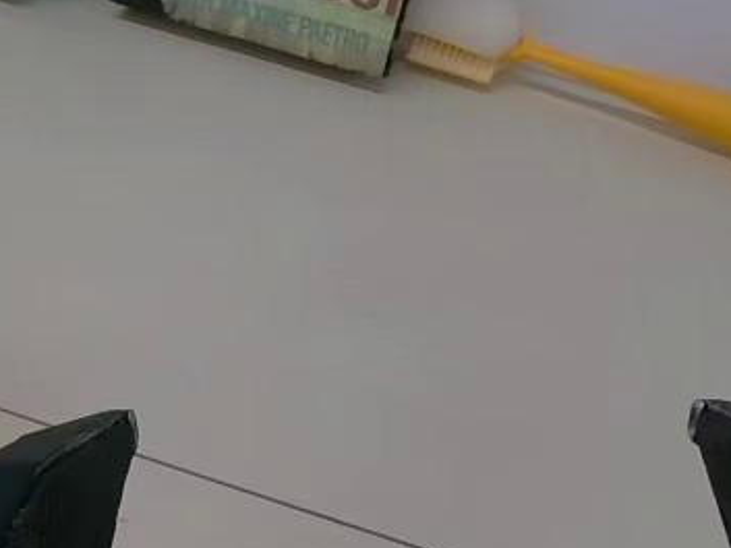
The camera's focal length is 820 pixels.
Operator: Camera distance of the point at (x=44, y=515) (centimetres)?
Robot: 7.0 centimetres
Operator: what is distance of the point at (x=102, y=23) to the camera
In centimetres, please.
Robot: 49.6 centimetres
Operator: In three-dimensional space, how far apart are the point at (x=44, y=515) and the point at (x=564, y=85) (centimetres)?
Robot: 54.7 centimetres
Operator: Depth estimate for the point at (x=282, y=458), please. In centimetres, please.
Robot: 25.7 centimetres
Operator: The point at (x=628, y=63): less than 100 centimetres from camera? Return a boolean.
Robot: true
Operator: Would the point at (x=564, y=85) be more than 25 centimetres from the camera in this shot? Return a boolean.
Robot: true
